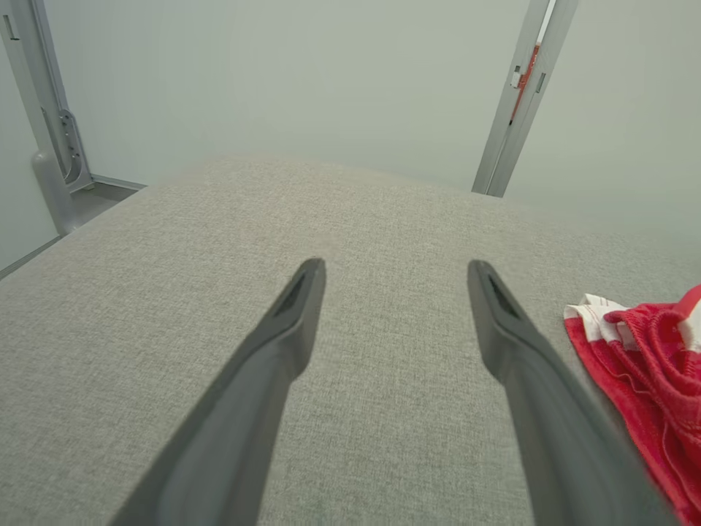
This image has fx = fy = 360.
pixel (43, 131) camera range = 66 cm.
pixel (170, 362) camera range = 21 cm.
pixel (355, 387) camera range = 21 cm.
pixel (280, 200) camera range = 37 cm.
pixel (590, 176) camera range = 68 cm.
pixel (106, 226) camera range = 33 cm.
